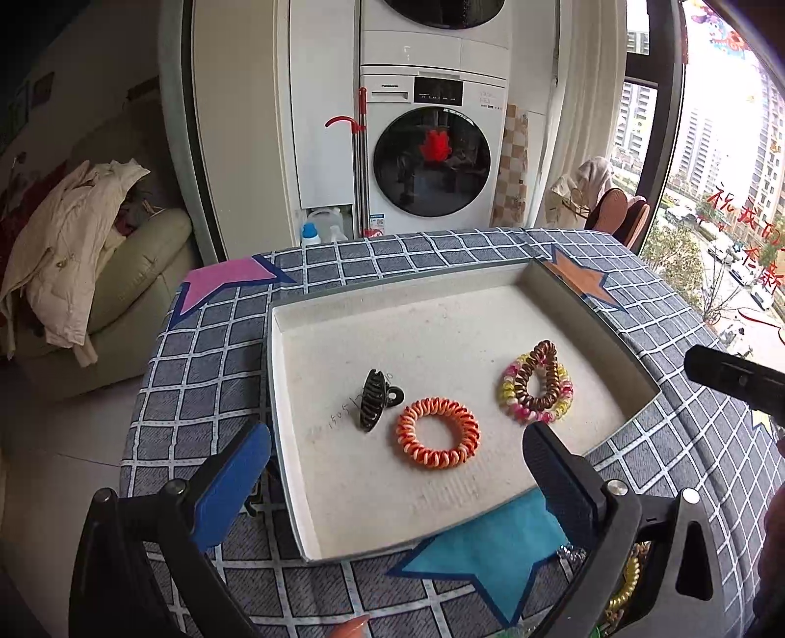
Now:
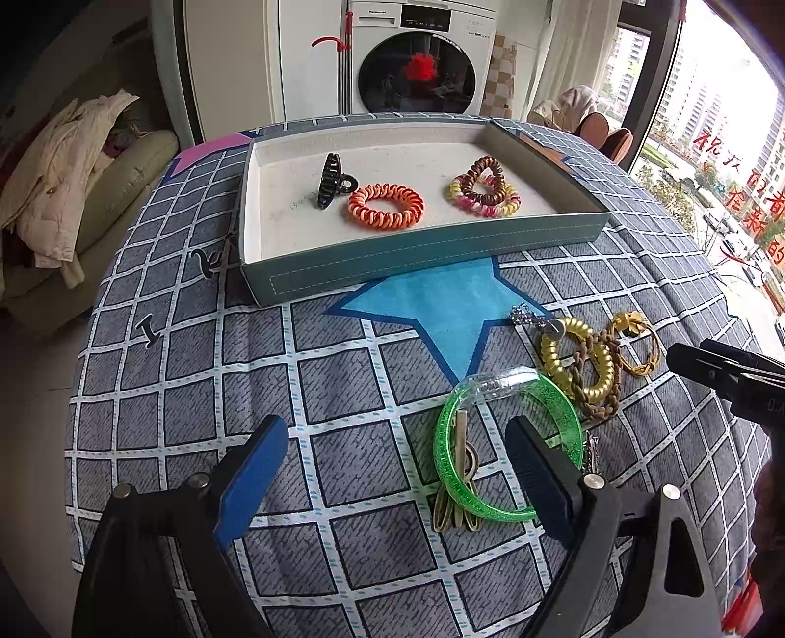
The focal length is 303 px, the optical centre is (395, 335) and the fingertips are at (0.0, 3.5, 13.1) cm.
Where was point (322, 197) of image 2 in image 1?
[366, 418]
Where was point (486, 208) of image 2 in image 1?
[542, 416]
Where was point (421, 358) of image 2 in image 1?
[477, 608]
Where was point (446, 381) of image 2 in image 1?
[497, 623]
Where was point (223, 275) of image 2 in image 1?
[269, 517]
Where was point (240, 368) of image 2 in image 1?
[312, 621]
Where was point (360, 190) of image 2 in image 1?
[407, 410]
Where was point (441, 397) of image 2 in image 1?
[492, 635]
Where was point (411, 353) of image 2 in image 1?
[469, 606]
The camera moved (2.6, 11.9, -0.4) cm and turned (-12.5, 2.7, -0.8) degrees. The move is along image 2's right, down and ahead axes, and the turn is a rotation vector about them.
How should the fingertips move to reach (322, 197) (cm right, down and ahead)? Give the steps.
Same point in image 1: (366, 418)
Lens distortion: too large to triangulate
Depth ≈ 21.4 cm
Right of the camera ≈ -5.7 cm
Down from the camera ≈ -10.8 cm
Offset = (right, down, depth) - fingertips = (-5.7, -10.8, 21.4) - (0.0, 3.5, 13.1) = (-5.7, -14.3, 8.3) cm
If I closed now, would that point be between the fingertips? no
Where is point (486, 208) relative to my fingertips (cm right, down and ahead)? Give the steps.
Same point in image 1: (542, 416)
Lens distortion: too large to triangulate
Depth ≈ 22.0 cm
Right of the camera ≈ 7.3 cm
Down from the camera ≈ -10.2 cm
Offset = (right, down, depth) - fingertips = (7.3, -10.2, 22.0) - (0.0, 3.5, 13.1) = (7.3, -13.7, 8.9) cm
If I closed now, would that point be between the fingertips? no
